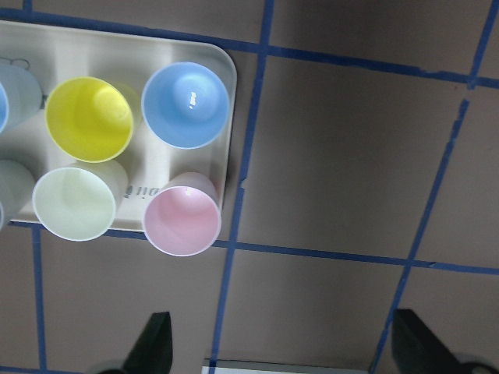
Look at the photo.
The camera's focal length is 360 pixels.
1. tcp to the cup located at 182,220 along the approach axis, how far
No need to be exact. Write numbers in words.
Ten inches.
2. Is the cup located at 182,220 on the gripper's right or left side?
Left.
